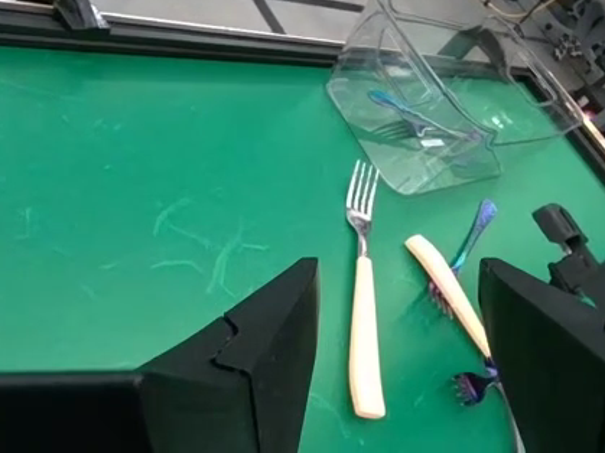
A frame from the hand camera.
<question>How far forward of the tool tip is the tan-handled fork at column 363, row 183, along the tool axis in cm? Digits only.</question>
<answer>28.2</answer>
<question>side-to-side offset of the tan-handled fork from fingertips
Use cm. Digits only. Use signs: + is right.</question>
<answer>-0.6</answer>
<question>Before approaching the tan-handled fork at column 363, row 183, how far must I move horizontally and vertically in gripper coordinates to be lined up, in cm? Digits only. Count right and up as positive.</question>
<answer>(-0.6, -6.9)</answer>
